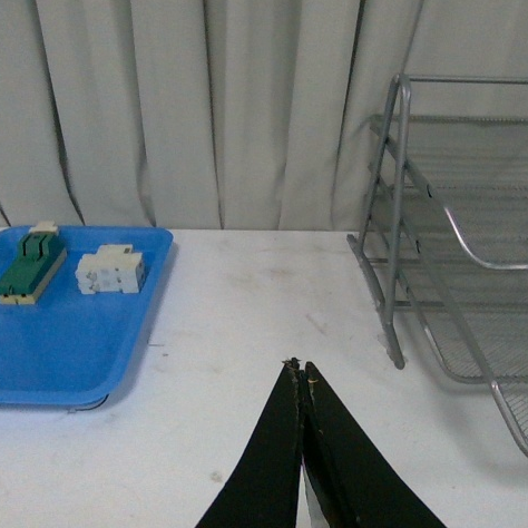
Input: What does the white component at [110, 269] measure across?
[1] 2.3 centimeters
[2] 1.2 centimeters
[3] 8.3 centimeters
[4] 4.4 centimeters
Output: [3] 8.3 centimeters
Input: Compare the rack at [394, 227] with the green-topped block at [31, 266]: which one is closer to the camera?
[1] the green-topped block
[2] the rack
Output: [2] the rack
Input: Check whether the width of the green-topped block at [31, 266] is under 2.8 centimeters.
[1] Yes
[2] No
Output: [2] No
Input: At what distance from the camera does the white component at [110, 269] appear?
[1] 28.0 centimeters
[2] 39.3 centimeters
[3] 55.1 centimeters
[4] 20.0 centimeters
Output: [3] 55.1 centimeters
